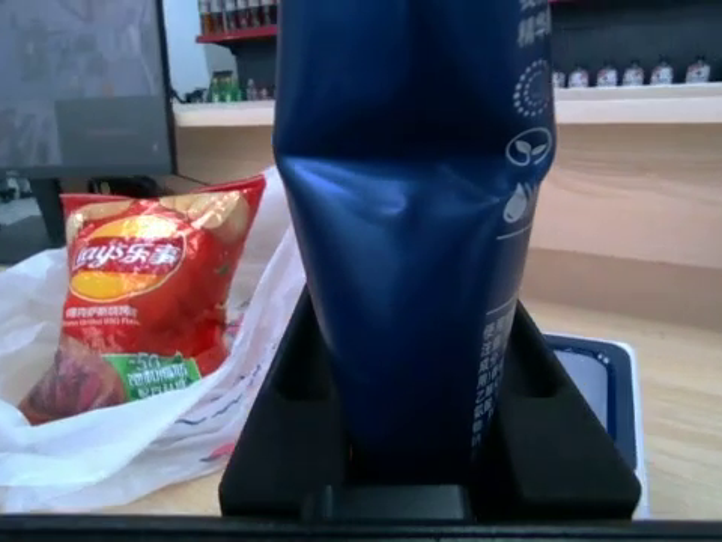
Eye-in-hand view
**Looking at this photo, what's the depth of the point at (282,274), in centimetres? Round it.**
35 centimetres

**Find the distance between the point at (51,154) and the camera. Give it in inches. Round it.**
27 inches

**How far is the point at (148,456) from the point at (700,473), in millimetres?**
305 millimetres

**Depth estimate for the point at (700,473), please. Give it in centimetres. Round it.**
27 centimetres

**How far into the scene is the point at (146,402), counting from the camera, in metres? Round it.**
0.27 metres

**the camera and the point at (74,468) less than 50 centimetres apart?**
yes

